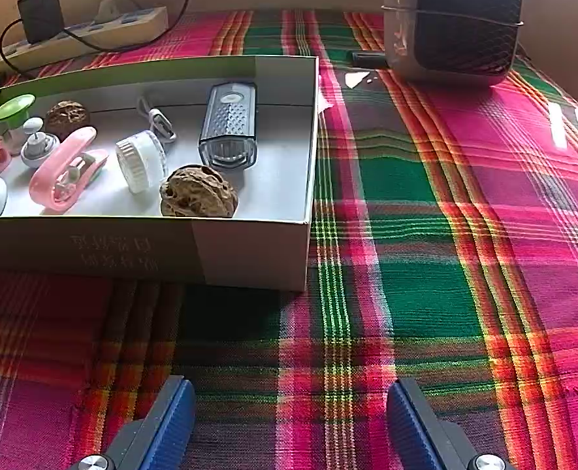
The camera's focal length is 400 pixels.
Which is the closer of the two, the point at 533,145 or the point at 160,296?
The point at 160,296
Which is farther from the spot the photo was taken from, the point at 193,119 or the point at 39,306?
The point at 193,119
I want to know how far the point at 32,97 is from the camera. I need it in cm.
22.1 cm
